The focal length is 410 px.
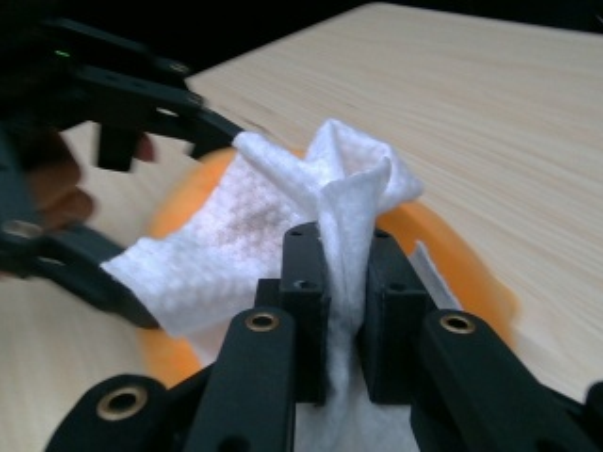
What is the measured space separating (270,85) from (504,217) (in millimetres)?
301

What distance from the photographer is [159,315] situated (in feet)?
0.30

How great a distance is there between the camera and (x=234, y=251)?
11.6cm

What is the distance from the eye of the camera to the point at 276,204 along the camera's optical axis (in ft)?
0.40

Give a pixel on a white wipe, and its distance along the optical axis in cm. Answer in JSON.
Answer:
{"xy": [272, 226], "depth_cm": 12.1}

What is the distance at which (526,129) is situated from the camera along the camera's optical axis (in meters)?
0.32

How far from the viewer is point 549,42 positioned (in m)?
0.43

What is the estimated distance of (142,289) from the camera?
9.0 centimetres

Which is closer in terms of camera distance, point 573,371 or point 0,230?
point 0,230

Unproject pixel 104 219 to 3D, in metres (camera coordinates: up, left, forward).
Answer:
(0.005, 0.156, 0.321)

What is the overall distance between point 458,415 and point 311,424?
0.117 feet

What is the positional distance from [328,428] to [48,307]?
0.805ft

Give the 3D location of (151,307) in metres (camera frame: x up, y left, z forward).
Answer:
(-0.018, 0.033, 0.091)

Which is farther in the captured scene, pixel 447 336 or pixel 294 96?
pixel 294 96

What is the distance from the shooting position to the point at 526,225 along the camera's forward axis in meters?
0.25

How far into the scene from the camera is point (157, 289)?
0.299 ft

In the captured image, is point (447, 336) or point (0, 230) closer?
point (447, 336)
